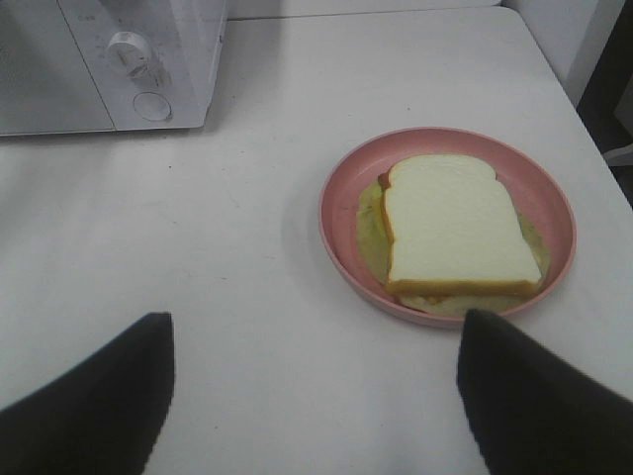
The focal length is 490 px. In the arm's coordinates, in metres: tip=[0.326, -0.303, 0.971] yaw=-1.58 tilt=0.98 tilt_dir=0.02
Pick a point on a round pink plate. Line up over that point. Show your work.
Round pink plate: pixel (341, 203)
Where the gripper would land: below the image
Offset right in the image ≈ 0.021 m
Offset up in the image ≈ 0.226 m
Image right, in the arm's axes = (cos(yaw), sin(yaw)) = (cos(-1.58), sin(-1.58)) = (-0.009, -1.000)
Image up, in the arm's axes = (-sin(yaw), cos(yaw)) = (1.000, -0.009)
Move = offset right * image right + offset up * image up = 0.021 * (-0.009, -1.000) + 0.226 * (1.000, -0.009) = (0.226, -0.023) m
Target = tip + move = (0.326, -0.303) + (0.226, -0.023) = (0.552, -0.326) m
Distance to move = sqrt(0.226^2 + (-0.023)^2) = 0.227 m
Lined up already (within 0.02 m)? 0.227 >= 0.02, so no
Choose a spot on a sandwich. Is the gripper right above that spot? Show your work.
Sandwich: pixel (457, 226)
Where the gripper would land: below the image
Offset right in the image ≈ 0.105 m
Offset up in the image ≈ 0.168 m
Image right, in the arm's axes = (cos(yaw), sin(yaw)) = (cos(-1.58), sin(-1.58)) = (-0.009, -1.000)
Image up, in the arm's axes = (-sin(yaw), cos(yaw)) = (1.000, -0.009)
Move = offset right * image right + offset up * image up = 0.105 * (-0.009, -1.000) + 0.168 * (1.000, -0.009) = (0.167, -0.107) m
Target = tip + move = (0.326, -0.303) + (0.167, -0.107) = (0.493, -0.410) m
Distance to move = sqrt(0.167^2 + (-0.107)^2) = 0.198 m
Lined up (within 0.02 m)? 0.198 >= 0.02, so no
